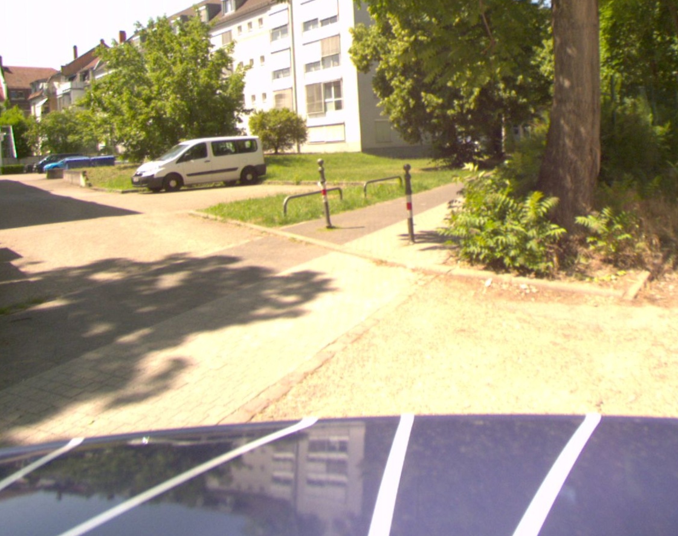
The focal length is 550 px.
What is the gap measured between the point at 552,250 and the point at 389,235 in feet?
13.0

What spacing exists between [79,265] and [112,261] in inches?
16.1

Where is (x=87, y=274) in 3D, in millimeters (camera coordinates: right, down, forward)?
(-3131, 12, 7693)

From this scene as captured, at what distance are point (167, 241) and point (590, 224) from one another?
267 inches

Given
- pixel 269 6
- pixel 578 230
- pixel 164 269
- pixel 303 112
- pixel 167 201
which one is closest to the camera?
pixel 578 230

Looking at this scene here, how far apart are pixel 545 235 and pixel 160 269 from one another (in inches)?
195

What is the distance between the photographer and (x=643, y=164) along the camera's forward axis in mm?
8995

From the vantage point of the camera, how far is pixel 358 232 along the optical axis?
9.15m

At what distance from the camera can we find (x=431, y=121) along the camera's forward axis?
68.4ft

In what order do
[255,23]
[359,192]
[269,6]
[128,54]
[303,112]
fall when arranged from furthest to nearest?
[255,23] > [303,112] > [128,54] > [359,192] > [269,6]

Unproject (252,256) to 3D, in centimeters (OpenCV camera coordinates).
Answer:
(-115, -21, 811)

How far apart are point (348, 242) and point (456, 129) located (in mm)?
16604

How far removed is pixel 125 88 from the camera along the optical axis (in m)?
28.7

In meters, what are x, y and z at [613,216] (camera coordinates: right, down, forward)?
(2.87, -0.50, 5.43)

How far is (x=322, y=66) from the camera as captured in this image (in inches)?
1495

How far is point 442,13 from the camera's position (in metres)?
6.33

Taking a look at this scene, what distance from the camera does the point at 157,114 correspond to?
27327mm

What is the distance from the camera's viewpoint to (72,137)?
68906mm

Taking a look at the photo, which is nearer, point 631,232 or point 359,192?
point 631,232

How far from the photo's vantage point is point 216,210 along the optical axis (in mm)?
13601

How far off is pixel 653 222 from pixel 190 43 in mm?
27032

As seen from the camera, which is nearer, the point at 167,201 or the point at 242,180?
the point at 167,201

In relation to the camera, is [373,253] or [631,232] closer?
[631,232]
